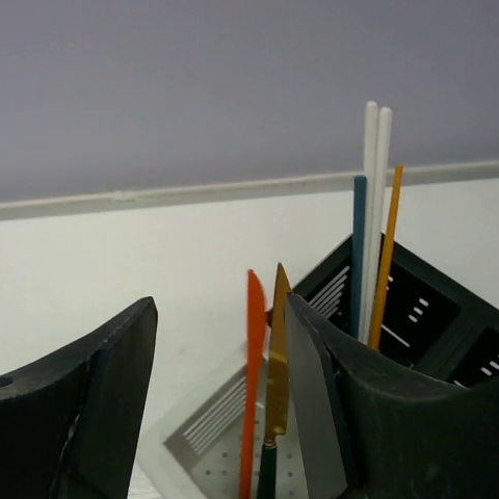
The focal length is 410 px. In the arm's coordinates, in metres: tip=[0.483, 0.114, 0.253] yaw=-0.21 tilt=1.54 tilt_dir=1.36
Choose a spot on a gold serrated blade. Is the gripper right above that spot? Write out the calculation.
Gold serrated blade: at (277, 376)
Where the gripper would land: (240, 409)
Error right in the picture: about 0.022 m
Error up in the picture: about 0.011 m
Picture right, in the arm's axes = (cos(yaw), sin(yaw)) = (cos(-0.21), sin(-0.21)) = (0.978, -0.208)
Picture up, in the arm's axes = (-sin(yaw), cos(yaw)) = (0.208, 0.978)
Move = error right * picture right + error up * picture up = 0.022 * (0.978, -0.208) + 0.011 * (0.208, 0.978) = (0.024, 0.006) m
Target = tip + move = (0.483, 0.114) + (0.024, 0.006) = (0.507, 0.120) m
Distance to move = sqrt(0.024^2 + 0.006^2) = 0.025 m
Lined up (within 0.02 m)? 0.025 >= 0.02, so no
